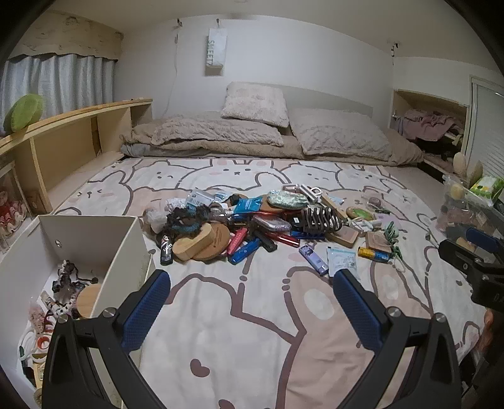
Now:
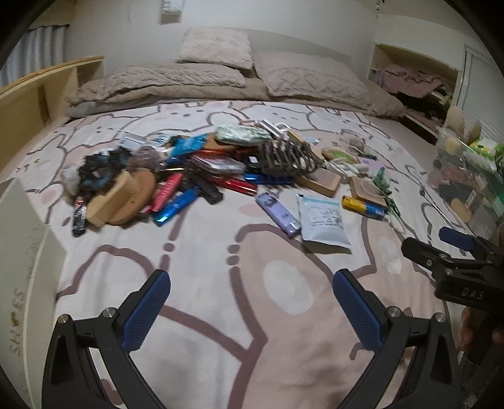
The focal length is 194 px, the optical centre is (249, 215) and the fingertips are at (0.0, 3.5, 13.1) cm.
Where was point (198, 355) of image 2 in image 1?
[264, 341]
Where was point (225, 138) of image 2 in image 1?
[276, 203]
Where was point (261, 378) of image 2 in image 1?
[302, 354]
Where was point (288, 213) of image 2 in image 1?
[320, 259]
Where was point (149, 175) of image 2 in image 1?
[224, 228]
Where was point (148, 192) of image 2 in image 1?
[225, 240]
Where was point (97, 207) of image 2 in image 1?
[185, 247]
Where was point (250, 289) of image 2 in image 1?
[296, 304]
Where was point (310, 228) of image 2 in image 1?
[334, 269]
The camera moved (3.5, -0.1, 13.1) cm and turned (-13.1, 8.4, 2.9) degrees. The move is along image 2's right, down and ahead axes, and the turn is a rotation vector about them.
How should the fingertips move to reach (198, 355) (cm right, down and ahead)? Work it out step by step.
Same point in image 1: (264, 341)
Lens distortion: large, but it mostly cancels out here
Without the rotation = (264, 341) rotated by (13.1, -8.4, -2.9) degrees = (240, 285)
Parallax in y = 285 - 355 = -70 px
Pixels from centre = 285 - 215 = 70 px
Depth = (focal length * move down - pixels from centre * move ahead) / parallax = (194 * (-0.1) - 70 * 13.1) / (-70) = (-19.4 - 917) / (-70) = -936.4 / (-70) = 13.4 cm
Right of the camera: about -4.6 cm
Down from the camera: about 12.4 cm
Offset = (right, down, depth) - fingertips = (-4.6, 12.4, 13.4) - (0.0, 3.5, 13.1) = (-4.6, 8.9, 0.3) cm
Between the fingers? no
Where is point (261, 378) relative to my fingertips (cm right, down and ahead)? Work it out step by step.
Same point in image 1: (302, 354)
Lens distortion: large, but it mostly cancels out here
Without the rotation = (302, 354) rotated by (13.1, -8.4, -2.9) degrees = (273, 291)
Parallax in y = 291 - 378 = -87 px
Pixels from centre = 291 - 215 = 76 px
Depth = (focal length * move down - pixels from centre * move ahead) / parallax = (194 * (-0.1) - 76 * 13.1) / (-87) = (-19.4 - 995.6) / (-87) = -1015 / (-87) = 11.7 cm
Right of the camera: about 1.0 cm
Down from the camera: about 13.3 cm
Offset = (right, down, depth) - fingertips = (1.0, 13.3, 11.7) - (0.0, 3.5, 13.1) = (1.0, 9.8, -1.4) cm
Between the fingers? no
